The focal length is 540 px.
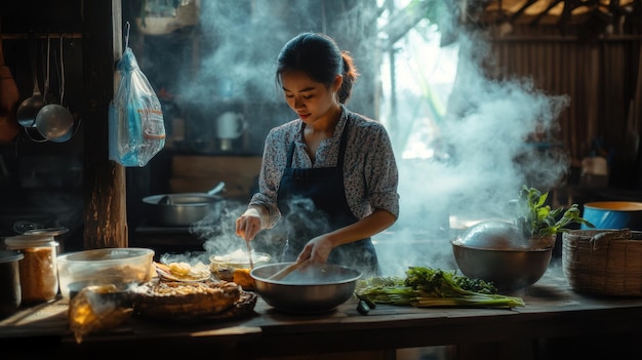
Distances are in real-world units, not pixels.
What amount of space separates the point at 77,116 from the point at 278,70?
2.29 meters

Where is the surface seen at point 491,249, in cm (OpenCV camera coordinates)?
(87, 35, 276)

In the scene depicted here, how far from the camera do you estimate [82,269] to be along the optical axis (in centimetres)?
251

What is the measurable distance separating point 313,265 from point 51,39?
352 centimetres

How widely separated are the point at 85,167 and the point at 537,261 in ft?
8.31

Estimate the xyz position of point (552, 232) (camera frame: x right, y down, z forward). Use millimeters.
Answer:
(1186, 268, 2793)

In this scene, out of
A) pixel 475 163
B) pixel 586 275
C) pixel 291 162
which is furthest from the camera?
pixel 475 163

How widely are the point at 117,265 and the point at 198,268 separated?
20.6 inches

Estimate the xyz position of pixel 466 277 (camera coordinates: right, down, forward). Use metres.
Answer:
(0.75, 0.50, 2.80)

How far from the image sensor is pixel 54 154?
18.6ft

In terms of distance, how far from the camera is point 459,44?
24.7 feet

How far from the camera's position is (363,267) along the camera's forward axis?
328 centimetres

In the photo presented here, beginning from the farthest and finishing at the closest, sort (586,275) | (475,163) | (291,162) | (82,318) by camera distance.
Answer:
1. (475,163)
2. (291,162)
3. (586,275)
4. (82,318)

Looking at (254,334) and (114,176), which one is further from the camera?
(114,176)

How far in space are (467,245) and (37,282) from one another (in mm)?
2137

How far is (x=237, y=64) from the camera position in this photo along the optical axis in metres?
6.34

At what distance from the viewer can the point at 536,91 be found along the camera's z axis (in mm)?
7898

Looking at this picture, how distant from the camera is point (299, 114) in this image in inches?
117

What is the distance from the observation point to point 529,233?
2.82m

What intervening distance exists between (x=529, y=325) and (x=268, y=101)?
14.7 ft

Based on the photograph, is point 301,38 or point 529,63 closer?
point 301,38

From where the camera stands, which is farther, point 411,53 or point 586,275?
point 411,53

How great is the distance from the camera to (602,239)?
2.72m
